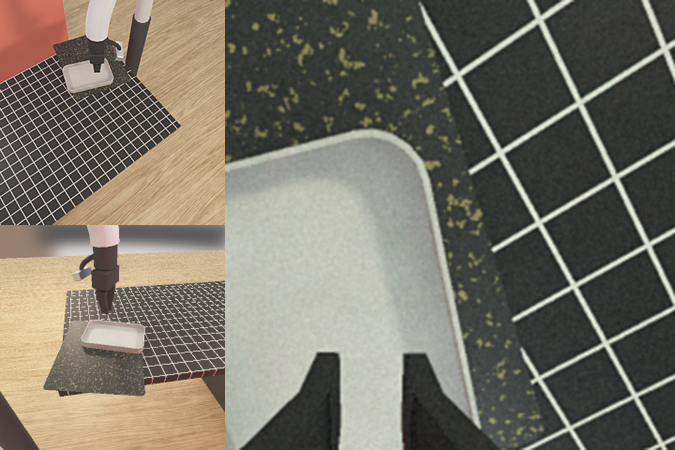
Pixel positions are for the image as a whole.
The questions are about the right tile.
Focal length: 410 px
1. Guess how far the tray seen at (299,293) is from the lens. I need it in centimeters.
17.7 cm
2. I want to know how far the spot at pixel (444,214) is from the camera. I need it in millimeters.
184 mm
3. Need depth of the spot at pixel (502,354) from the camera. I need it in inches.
8.2 in
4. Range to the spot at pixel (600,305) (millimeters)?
211 mm
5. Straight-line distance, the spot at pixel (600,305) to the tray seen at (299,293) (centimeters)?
14.4 cm
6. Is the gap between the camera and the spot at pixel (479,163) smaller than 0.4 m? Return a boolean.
true
